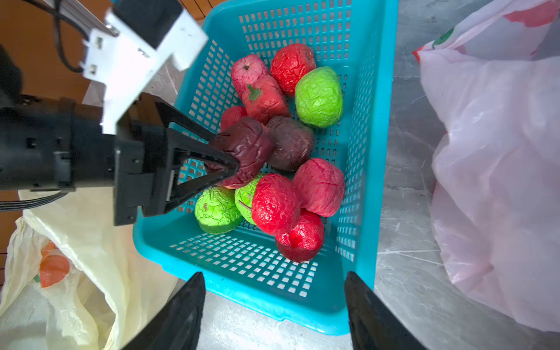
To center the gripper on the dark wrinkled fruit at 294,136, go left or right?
right
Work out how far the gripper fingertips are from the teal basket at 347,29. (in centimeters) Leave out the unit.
31.7
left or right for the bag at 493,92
right
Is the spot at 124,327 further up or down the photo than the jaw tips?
down
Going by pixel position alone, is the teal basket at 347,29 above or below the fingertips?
above
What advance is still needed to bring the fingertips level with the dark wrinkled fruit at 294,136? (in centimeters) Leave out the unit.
18.1
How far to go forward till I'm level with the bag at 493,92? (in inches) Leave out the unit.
2.4
